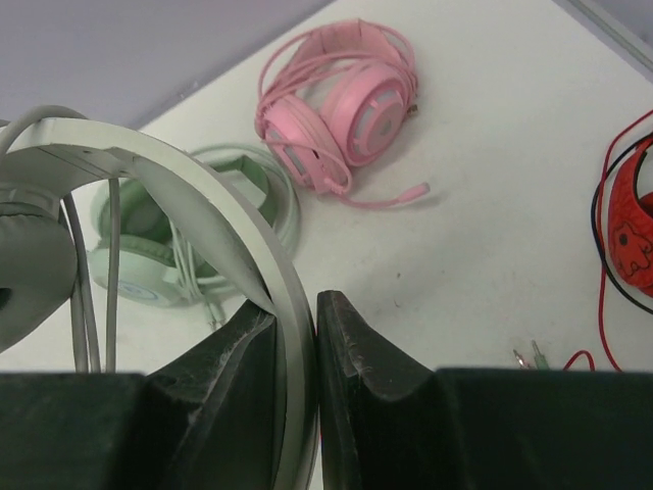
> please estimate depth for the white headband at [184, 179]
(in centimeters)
12.7 cm.
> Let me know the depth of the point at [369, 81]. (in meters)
Close to 0.403 m.
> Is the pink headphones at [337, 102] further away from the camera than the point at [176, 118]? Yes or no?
No.
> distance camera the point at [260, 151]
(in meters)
Close to 0.499 m.
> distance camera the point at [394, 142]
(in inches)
Approximately 19.5 in.
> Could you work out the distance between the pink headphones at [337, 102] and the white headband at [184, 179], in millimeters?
Best guess: 308 mm.
